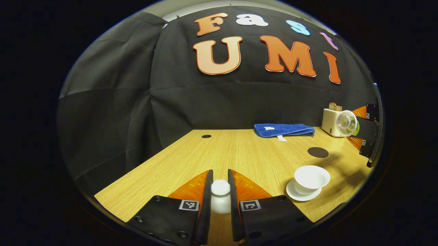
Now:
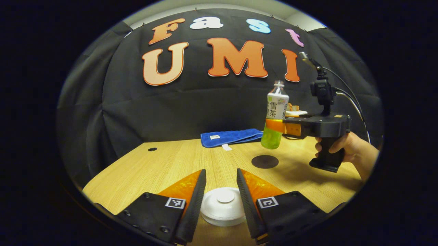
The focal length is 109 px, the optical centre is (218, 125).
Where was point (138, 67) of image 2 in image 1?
[189, 56]
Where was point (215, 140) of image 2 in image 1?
[270, 131]
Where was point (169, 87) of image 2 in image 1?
[226, 78]
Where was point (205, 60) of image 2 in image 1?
[260, 55]
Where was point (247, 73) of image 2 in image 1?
[299, 71]
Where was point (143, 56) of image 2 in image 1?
[194, 46]
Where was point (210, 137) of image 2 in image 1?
[264, 128]
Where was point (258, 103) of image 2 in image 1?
[307, 100]
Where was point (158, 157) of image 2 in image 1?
[217, 144]
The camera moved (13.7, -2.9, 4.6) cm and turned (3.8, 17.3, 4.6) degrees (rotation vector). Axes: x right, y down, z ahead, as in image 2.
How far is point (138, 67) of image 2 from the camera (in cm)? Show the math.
Match in image 1: (189, 56)
Lens distortion: too large to triangulate
Depth by eye ≈ 49.1 cm
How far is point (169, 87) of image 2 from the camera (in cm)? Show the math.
Match in image 1: (226, 78)
Lens distortion: too large to triangulate
Depth by eye ≈ 58.1 cm
